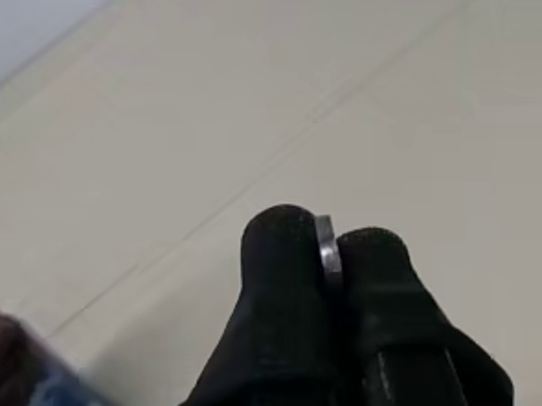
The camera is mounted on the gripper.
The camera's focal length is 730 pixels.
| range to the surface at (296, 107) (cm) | 36.9 |
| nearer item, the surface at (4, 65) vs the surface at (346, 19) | surface at (346, 19) |
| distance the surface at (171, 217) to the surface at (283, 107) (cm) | 8.2 |
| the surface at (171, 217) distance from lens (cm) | 35.2 |
